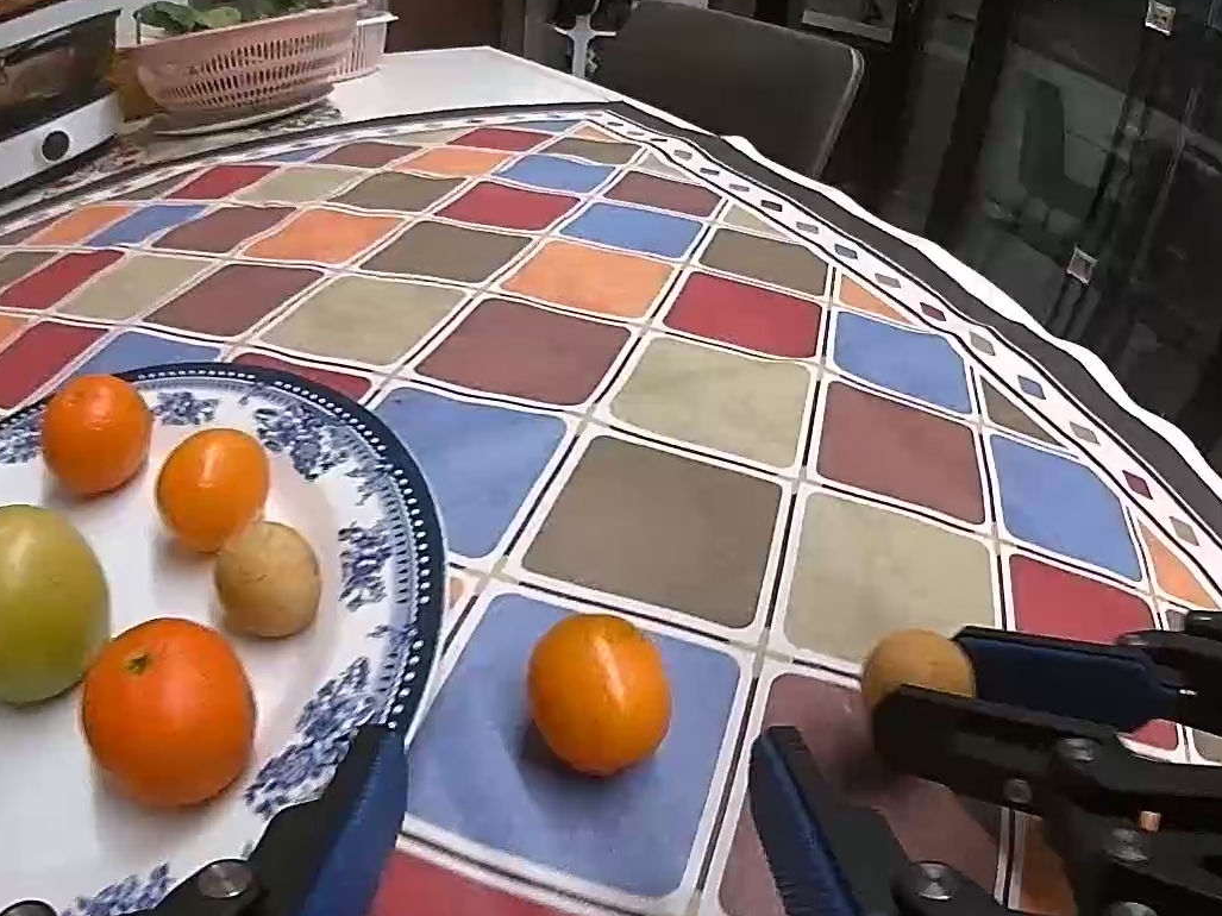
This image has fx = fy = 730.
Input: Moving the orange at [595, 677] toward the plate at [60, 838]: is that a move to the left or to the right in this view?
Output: Left.
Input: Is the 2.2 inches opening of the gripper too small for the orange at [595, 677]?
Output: Nope.
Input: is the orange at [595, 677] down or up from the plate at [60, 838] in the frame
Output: Up.
